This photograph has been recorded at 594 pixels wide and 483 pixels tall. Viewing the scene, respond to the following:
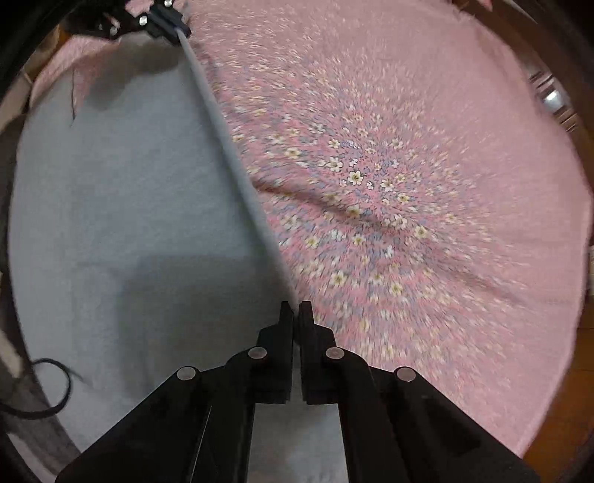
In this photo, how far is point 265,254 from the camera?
0.17m

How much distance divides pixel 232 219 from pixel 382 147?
17.9 centimetres

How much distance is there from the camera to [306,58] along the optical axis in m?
0.24

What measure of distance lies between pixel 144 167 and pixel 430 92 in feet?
1.44

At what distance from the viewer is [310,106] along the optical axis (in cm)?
22.0

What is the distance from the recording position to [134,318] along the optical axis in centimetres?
14.7

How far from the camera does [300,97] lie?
22.1 centimetres

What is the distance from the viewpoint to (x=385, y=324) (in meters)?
0.19

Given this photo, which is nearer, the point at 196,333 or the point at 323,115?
the point at 196,333

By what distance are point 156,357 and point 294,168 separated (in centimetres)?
20.2

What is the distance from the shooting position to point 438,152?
9.54 inches

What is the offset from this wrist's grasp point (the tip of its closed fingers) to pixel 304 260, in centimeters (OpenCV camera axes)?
(0.6, -3.0, 5.8)

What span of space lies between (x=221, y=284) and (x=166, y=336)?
62 mm

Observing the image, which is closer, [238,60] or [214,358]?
[214,358]

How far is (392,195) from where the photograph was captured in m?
0.21

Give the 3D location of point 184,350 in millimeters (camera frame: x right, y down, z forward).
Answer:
(-85, 75, 147)

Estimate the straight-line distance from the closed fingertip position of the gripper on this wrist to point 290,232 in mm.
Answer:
80

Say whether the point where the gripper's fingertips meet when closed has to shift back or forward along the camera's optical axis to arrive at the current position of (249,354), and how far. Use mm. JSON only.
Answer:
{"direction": "back", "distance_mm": 45}

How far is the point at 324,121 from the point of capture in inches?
8.61

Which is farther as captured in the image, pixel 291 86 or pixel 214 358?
pixel 291 86

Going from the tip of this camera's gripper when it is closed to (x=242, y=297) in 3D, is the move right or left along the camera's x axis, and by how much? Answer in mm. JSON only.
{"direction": "left", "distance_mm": 41}

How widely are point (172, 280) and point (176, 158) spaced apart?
0.11 metres

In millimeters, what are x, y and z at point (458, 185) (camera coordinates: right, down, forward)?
(215, -88, 239)

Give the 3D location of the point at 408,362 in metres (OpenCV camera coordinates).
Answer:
(0.110, 0.109, 0.186)

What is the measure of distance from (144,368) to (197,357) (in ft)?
0.17
